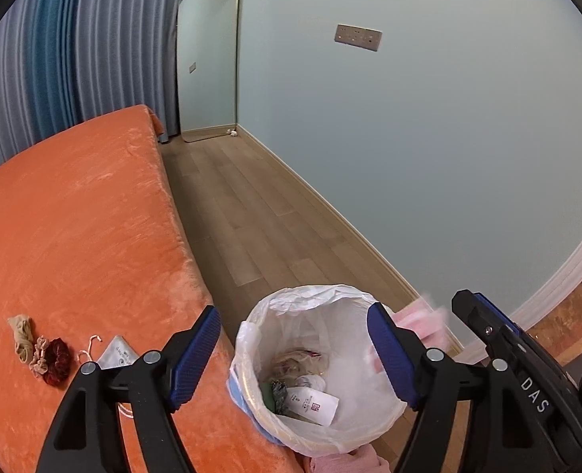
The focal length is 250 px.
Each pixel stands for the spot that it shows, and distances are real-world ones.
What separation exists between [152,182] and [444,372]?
690 mm

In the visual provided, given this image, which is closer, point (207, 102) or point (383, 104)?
point (383, 104)

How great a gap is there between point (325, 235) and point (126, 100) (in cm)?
172.6

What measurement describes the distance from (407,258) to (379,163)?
41.3 centimetres

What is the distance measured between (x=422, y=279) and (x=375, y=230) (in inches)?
12.06

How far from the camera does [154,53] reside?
118.6 centimetres

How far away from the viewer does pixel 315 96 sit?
1.086 meters

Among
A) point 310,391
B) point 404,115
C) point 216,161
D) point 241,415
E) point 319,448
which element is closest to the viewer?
point 319,448

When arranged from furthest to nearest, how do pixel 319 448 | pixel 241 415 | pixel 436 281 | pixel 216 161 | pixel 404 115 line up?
pixel 216 161 > pixel 436 281 > pixel 404 115 > pixel 241 415 > pixel 319 448

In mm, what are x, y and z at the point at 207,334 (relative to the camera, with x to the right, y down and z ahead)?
(-36, 42, 96)

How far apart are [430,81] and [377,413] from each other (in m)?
0.912

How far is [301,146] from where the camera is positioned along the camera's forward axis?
132.3 centimetres

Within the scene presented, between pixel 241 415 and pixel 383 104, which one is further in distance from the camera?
pixel 383 104

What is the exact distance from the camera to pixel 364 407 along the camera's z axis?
33.3 cm

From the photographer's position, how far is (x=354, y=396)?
0.377 metres

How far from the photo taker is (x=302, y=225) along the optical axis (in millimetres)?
1245

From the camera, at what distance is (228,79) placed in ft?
5.514

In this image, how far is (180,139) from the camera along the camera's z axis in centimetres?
179.2

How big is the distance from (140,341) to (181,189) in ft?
3.922

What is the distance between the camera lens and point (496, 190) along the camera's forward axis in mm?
551

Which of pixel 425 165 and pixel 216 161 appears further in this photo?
pixel 216 161

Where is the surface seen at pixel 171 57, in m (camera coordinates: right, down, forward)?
(-0.883, -1.328, 1.296)

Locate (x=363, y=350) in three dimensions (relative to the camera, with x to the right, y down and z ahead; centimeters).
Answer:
(13.3, 20.7, 40.0)
